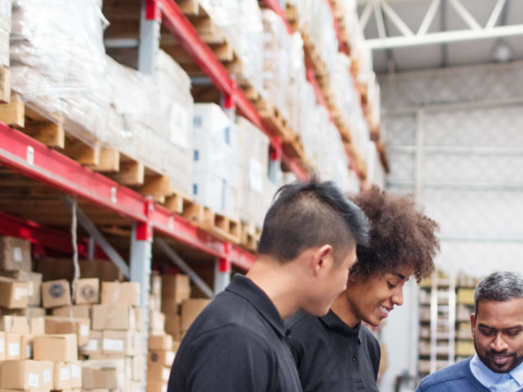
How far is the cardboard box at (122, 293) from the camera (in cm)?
491.4
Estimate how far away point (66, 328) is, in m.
4.555
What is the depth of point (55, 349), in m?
4.023
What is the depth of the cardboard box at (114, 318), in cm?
482.4
